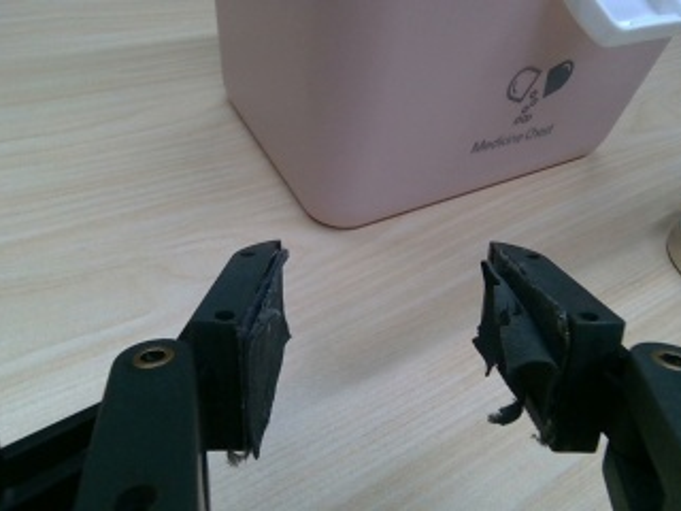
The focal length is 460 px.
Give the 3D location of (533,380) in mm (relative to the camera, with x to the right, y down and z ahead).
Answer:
(33, 21, 79)

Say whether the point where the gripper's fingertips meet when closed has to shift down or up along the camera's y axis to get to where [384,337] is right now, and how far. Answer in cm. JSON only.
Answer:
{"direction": "down", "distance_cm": 2.6}

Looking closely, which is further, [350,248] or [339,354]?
[350,248]

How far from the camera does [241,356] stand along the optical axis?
0.238 feet

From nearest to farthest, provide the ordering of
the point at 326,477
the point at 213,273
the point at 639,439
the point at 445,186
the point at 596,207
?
the point at 639,439 < the point at 326,477 < the point at 213,273 < the point at 445,186 < the point at 596,207

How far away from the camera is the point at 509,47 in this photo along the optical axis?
0.185m

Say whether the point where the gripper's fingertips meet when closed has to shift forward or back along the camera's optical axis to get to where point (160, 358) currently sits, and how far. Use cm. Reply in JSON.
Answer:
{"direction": "back", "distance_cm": 4.3}

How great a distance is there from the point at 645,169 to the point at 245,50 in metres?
0.254

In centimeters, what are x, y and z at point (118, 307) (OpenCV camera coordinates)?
(-8.8, 2.1, 18.3)

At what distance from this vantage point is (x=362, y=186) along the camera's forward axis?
0.669ft

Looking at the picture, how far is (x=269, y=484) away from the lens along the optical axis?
14.6 centimetres

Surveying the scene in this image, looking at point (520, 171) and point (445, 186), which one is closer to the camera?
point (445, 186)

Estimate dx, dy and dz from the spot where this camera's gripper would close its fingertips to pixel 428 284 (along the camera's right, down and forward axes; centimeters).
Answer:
(2.9, 0.5, 9.5)

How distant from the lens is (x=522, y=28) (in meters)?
0.181

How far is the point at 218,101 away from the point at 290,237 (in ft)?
0.408

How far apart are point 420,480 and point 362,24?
151 millimetres

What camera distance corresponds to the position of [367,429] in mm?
161

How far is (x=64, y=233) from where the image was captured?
20.5 cm

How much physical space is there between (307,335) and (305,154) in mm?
78

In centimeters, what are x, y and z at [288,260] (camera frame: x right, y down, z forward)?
(-2.3, 0.2, 20.8)

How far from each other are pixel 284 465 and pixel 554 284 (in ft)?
0.356

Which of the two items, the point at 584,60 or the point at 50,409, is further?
the point at 584,60

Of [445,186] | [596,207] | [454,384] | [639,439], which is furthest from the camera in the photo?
[596,207]

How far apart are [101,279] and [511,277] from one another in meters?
0.165

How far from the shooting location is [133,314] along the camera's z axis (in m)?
0.182

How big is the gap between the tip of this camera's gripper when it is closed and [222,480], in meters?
0.086

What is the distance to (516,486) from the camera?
153 mm
